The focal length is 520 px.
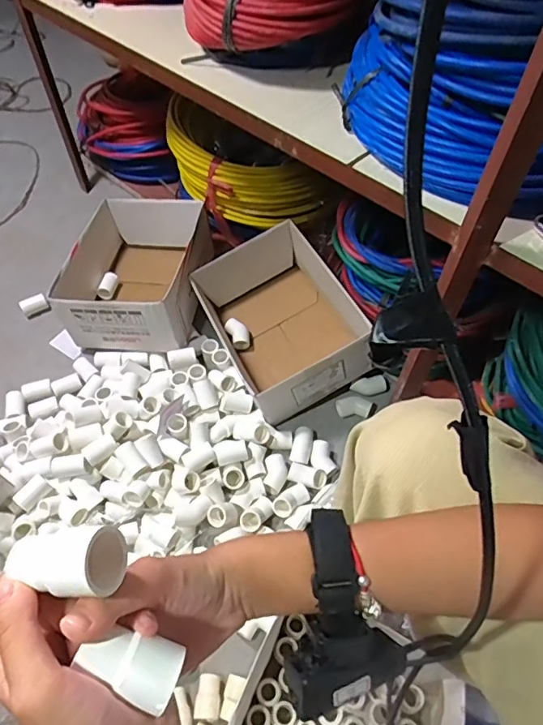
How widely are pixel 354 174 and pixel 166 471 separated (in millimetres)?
515

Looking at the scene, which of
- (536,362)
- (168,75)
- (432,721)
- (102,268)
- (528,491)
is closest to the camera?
(528,491)

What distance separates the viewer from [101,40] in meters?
0.839

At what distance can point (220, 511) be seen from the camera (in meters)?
0.769

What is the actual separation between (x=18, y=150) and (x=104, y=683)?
4.861 ft

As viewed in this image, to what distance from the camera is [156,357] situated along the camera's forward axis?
95.2cm

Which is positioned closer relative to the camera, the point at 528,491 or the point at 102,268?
the point at 528,491

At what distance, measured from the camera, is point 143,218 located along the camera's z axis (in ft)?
3.582

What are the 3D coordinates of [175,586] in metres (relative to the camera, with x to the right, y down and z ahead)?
(-0.051, 0.120, 0.276)

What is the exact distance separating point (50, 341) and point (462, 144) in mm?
808

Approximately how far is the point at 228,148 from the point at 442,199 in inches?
22.77

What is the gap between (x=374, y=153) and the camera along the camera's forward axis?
639mm

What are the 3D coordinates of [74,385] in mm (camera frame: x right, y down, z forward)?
(-354, 41, 928)

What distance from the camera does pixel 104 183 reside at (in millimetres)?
1289

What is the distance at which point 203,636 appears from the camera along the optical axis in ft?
1.013

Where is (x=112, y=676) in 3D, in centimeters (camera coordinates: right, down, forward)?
(-7.5, 14.8, 24.4)

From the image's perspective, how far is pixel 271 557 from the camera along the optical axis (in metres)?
0.314

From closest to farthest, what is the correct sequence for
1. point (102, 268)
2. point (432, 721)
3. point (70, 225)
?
point (432, 721), point (102, 268), point (70, 225)

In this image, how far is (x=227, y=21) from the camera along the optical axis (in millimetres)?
688

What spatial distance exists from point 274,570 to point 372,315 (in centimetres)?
64.8

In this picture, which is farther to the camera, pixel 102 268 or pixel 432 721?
pixel 102 268

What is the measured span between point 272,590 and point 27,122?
1.555 metres
